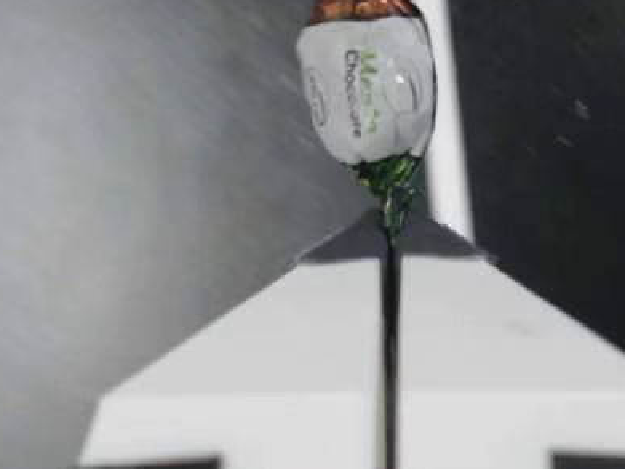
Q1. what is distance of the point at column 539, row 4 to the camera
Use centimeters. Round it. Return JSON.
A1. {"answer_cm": 31}

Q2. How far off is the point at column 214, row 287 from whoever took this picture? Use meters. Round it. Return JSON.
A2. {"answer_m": 0.32}

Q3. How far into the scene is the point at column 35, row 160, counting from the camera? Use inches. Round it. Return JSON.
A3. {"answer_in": 13}

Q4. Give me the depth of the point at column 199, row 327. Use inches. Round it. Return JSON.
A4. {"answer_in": 12}

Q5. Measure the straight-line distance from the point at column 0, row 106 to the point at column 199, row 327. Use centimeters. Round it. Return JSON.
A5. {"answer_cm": 10}

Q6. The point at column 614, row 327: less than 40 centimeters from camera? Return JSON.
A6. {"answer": true}

